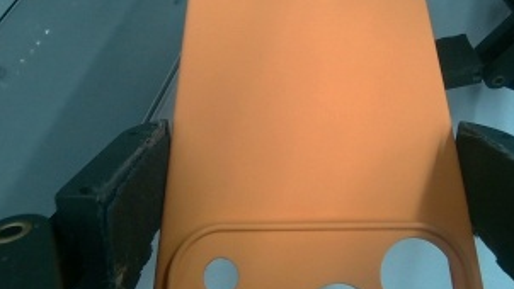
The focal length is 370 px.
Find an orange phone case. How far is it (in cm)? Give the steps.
Position in the image: (315, 175)
Endpoints: (174, 120), (450, 120)
Span in the image = 450 - 174 = 276 px
Real span: about 6.6 cm
Distance from the camera = focal length * real span / span in the image = 370 * 6.6 / 276 = 8.8 cm
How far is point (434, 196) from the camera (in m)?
0.081
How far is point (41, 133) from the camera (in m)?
0.174
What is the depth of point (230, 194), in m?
0.081
